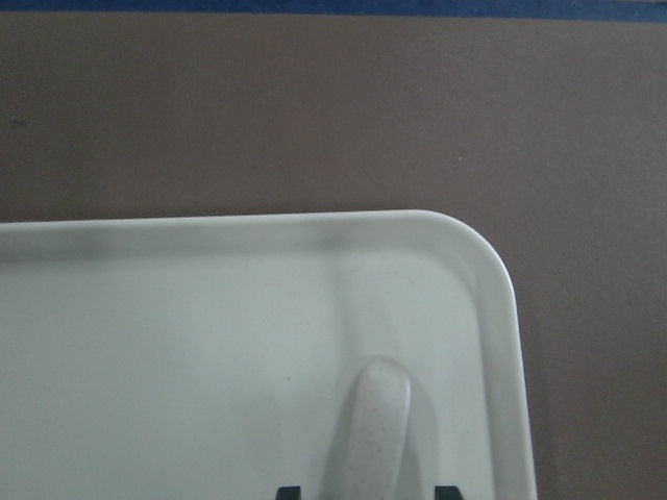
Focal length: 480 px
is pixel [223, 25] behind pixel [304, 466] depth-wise Yes
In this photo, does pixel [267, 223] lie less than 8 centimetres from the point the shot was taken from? No
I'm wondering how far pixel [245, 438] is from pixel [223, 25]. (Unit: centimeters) Roughly 15.4 centimetres
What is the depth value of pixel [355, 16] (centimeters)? Roughly 19.4 centimetres
